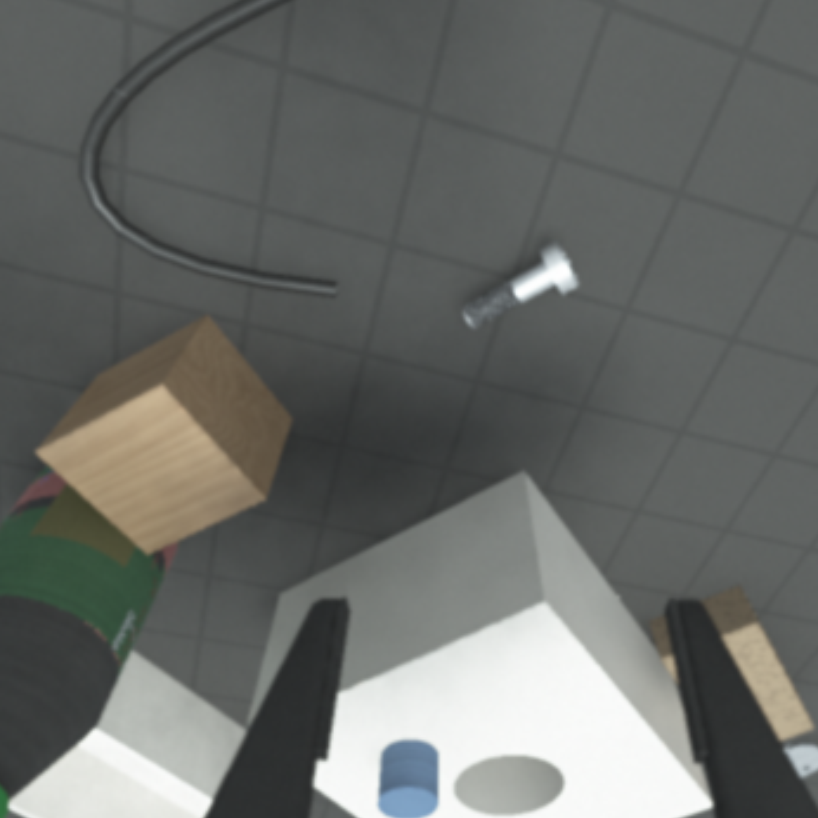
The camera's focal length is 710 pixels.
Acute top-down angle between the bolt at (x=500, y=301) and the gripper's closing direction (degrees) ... 30
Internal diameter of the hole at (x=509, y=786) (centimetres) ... 4.3
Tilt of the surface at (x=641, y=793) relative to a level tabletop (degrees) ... 0
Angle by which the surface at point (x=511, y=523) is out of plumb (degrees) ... 0
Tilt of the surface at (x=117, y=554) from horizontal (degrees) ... 90
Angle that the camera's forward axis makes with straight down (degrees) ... 32
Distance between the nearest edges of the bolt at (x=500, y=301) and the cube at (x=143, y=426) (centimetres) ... 7.3
